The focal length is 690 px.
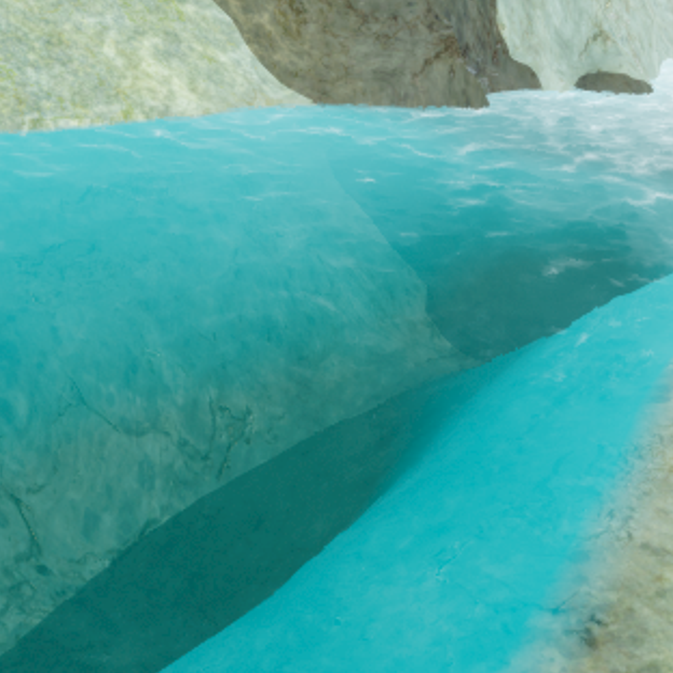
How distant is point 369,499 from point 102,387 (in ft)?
18.3

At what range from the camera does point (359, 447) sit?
569 inches

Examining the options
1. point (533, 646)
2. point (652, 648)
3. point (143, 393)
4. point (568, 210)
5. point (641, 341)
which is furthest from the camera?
point (568, 210)

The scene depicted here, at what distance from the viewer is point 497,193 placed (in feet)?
72.1

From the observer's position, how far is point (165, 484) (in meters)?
14.4

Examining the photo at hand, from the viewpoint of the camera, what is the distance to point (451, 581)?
620 cm

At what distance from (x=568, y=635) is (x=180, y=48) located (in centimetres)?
1750

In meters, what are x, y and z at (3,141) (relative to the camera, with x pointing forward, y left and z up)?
(14.88, 6.62, 3.99)

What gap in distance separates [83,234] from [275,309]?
13.6 ft

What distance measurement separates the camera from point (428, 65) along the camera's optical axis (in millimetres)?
20783

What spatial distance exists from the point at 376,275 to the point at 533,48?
1381cm

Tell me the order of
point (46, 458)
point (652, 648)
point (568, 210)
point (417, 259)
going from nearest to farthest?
point (652, 648) → point (46, 458) → point (417, 259) → point (568, 210)

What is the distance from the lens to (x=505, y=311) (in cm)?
2066

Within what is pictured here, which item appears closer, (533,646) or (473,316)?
(533,646)

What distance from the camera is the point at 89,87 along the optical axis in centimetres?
1641

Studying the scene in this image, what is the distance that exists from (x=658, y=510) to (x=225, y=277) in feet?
36.5

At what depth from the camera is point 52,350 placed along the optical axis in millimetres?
13485

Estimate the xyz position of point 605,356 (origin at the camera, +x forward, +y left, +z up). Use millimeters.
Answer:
(9458, -3858, -292)

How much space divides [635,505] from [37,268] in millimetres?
11694

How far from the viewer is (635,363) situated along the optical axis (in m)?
8.96

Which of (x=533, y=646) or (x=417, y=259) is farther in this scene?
(x=417, y=259)

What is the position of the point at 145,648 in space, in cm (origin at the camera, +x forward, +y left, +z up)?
(1231, 307, -516)

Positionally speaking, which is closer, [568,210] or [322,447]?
[322,447]
